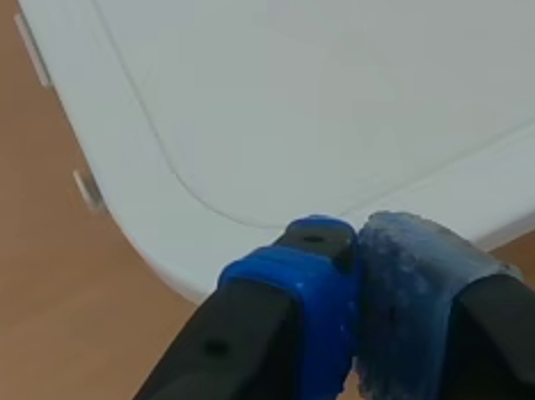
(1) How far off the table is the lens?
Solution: It's 46.5 cm up.
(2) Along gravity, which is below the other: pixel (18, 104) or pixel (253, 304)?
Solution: It's pixel (18, 104).
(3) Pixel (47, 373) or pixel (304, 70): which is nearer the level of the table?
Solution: It's pixel (47, 373).
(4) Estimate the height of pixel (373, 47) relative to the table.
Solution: Its height is 22.7 cm.
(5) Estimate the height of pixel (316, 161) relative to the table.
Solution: Its height is 22.7 cm.
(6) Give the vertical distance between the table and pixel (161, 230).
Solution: It's 23.0 cm up.
